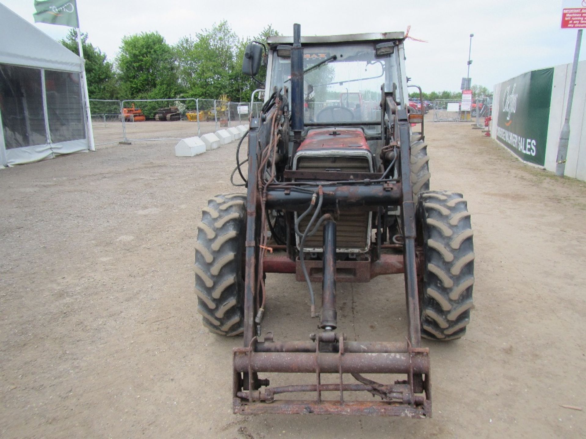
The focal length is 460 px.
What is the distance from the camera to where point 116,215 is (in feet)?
25.5

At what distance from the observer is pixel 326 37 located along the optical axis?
16.4 feet

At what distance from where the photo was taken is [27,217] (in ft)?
25.3

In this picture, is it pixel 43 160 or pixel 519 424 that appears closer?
pixel 519 424

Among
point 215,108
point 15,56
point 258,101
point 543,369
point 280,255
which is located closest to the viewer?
point 543,369

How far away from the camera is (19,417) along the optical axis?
2953 millimetres

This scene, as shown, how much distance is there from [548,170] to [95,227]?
403 inches

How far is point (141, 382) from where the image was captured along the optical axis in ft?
10.7

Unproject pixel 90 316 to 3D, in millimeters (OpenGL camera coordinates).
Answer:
(-1889, -905, -4281)

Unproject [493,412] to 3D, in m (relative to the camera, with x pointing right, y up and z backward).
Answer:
(1.25, -1.20, -2.86)

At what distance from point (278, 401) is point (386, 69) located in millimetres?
3751

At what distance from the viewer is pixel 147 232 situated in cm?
679

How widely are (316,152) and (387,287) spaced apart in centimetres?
190

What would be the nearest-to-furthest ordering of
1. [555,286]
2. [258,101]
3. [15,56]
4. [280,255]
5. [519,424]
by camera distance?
[519,424] → [280,255] → [555,286] → [15,56] → [258,101]

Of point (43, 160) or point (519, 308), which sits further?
point (43, 160)

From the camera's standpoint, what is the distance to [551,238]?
616 centimetres

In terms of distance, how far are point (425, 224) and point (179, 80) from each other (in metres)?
51.4

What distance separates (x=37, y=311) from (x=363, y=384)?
335cm

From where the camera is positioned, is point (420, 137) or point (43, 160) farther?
point (43, 160)

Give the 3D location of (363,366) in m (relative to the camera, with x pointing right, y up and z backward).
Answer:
(0.40, -0.84, -2.61)

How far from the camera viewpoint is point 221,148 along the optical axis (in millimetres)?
18203

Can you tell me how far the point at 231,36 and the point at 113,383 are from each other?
5251 cm

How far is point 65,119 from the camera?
15.5 meters
